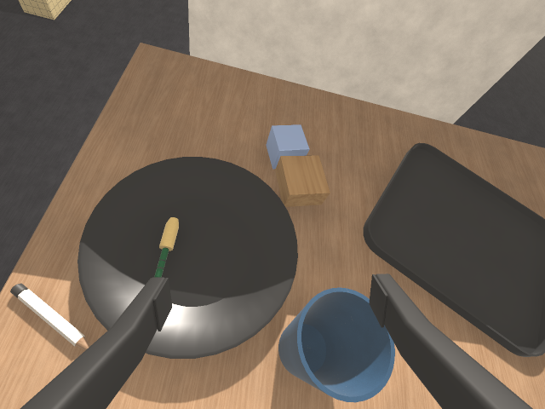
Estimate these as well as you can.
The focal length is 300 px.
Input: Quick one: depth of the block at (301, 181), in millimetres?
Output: 343 millimetres
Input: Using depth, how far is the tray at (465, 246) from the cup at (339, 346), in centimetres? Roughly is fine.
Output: 23 centimetres
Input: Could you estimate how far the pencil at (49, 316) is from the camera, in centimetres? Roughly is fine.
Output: 25 centimetres
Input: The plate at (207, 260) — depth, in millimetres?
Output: 303 millimetres
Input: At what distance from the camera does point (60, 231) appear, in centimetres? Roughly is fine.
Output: 29 centimetres
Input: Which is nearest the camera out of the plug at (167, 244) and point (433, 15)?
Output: the plug at (167, 244)
